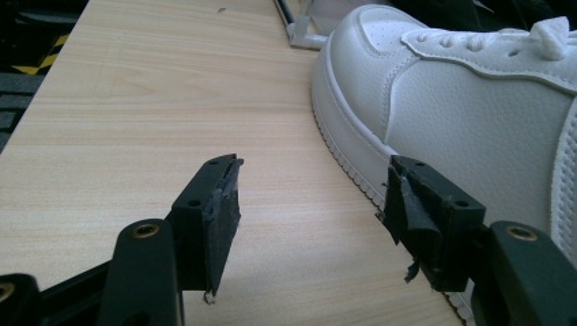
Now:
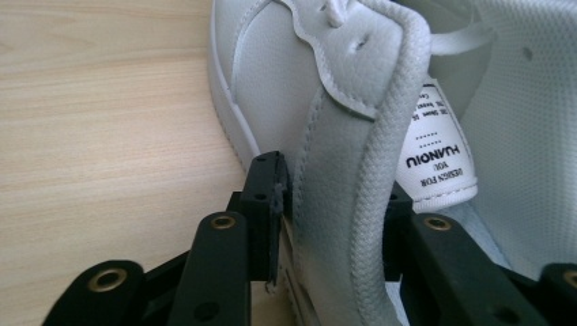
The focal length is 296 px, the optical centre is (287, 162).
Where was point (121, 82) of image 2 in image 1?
[247, 124]
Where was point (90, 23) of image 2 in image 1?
[214, 79]
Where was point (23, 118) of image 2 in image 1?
[167, 146]
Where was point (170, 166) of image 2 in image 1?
[305, 199]
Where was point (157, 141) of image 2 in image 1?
[288, 176]
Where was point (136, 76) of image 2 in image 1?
[259, 121]
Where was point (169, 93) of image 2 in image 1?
[289, 137]
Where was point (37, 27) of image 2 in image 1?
[172, 78]
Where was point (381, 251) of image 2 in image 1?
out of view
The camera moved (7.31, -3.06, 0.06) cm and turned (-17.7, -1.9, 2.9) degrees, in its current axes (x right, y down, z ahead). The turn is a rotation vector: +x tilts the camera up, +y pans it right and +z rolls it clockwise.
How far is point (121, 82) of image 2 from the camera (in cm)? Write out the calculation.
In image 1: (247, 124)
Lens distortion: small
Without the rotation = (247, 124) rotated by (17.7, 1.9, -2.9) degrees = (249, 26)
Disparity in x = 249 - 121 = 128 px
Pixels from centre = 249 - 287 = -38 px
Depth = (focal length × move right - pixels from centre × move ahead) / disparity = (296 × 7.31 - (-38) × 0.06) / 128 = (2163.76 - (-2.28)) / 128 = 2166.04 / 128 = 16.9 cm
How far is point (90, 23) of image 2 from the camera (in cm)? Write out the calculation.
In image 1: (214, 79)
Lens distortion: small
Without the rotation = (214, 79) rotated by (17.7, 1.9, -2.9) degrees = (207, -27)
Disparity in x = 207 - 90 = 117 px
Pixels from centre = 207 - 287 = -80 px
Depth = (focal length × move right - pixels from centre × move ahead) / disparity = (296 × 7.31 - (-80) × 0.06) / 117 = (2163.76 - (-4.8)) / 117 = 2168.56 / 117 = 18.5 cm
